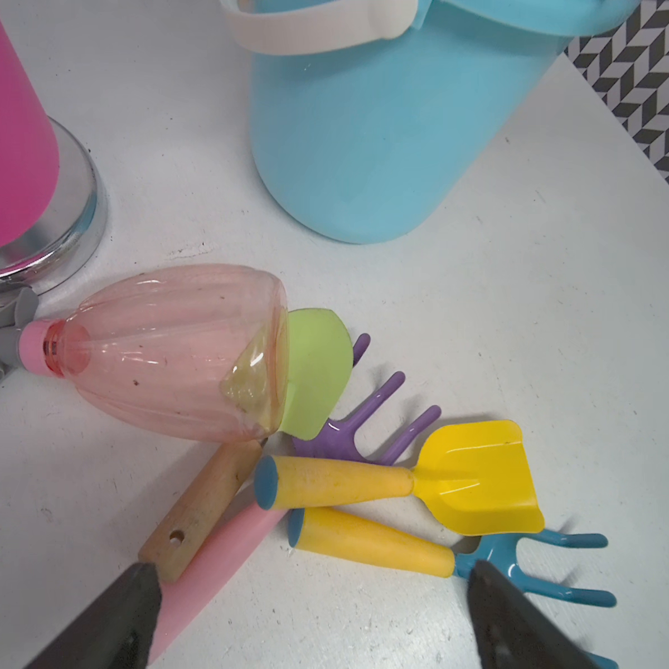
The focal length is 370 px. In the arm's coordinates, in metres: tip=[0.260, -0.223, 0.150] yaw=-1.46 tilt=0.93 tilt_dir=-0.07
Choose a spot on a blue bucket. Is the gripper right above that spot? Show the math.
Blue bucket: pixel (373, 119)
Where the gripper would land: (231, 549)
Gap right in the picture: about 0.056 m
Gap up in the picture: about 0.198 m
Picture right, in the arm's axes = (cos(yaw), sin(yaw)) = (cos(-1.46), sin(-1.46)) = (0.111, -0.994)
Picture up, in the arm's axes = (-sin(yaw), cos(yaw)) = (0.994, 0.111)
Move = gap right * picture right + gap up * picture up = 0.056 * (0.111, -0.994) + 0.198 * (0.994, 0.111) = (0.203, -0.034) m
Goal = tip + move = (0.260, -0.223) + (0.203, -0.034) = (0.463, -0.257) m
Distance to move = sqrt(0.203^2 + (-0.034)^2) = 0.206 m
Lined up (within 0.02 m)? 0.206 >= 0.02, so no
